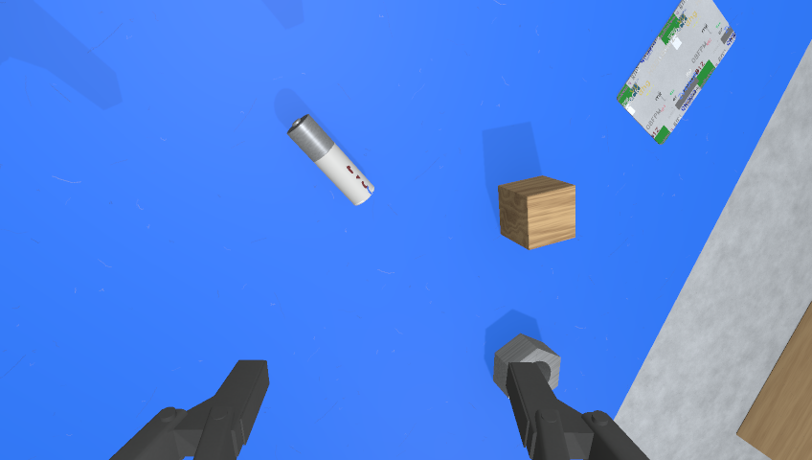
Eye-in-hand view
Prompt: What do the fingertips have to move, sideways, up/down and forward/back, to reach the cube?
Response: 7.9 centimetres to the right, then 2.2 centimetres up, then 10.6 centimetres forward

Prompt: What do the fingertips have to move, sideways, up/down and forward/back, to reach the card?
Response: 18.0 centimetres to the right, then 9.3 centimetres up, then 18.0 centimetres forward

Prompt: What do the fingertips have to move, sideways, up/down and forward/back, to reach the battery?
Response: 3.0 centimetres to the left, then 5.5 centimetres up, then 8.9 centimetres forward

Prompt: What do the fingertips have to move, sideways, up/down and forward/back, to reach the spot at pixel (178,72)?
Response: 9.4 centimetres to the left, then 9.6 centimetres up, then 8.5 centimetres forward

